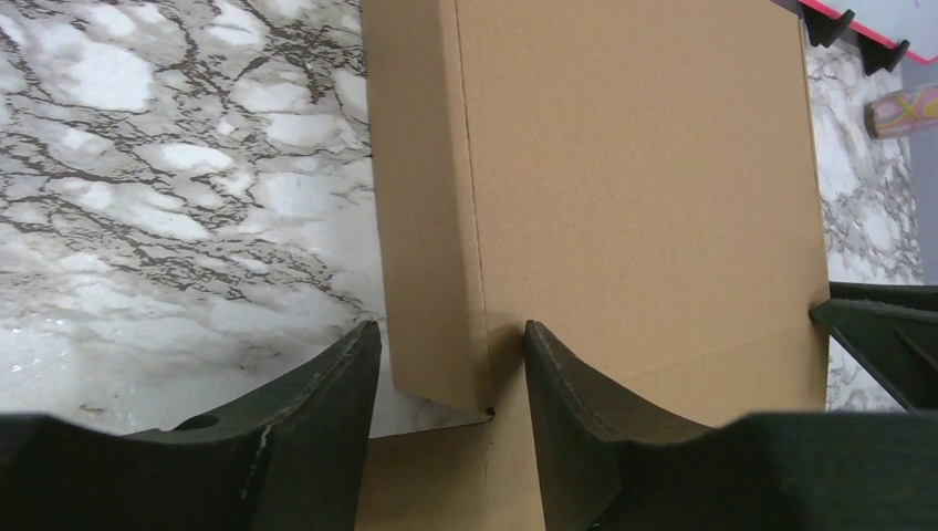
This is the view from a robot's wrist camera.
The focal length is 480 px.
Suppose you drive the end effector forward by 9 cm. Would you still come up short of the cardboard at [597, 185]? (yes/no)
No
distance left right from fingers to the cardboard at [597, 185]?
5.3 cm right
